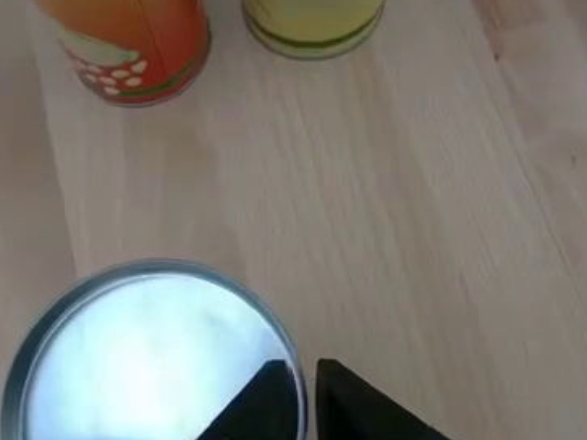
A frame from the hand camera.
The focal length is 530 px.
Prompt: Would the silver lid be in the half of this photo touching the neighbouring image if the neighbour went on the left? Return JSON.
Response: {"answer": "yes"}

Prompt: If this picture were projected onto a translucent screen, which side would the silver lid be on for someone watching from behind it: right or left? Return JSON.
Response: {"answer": "right"}

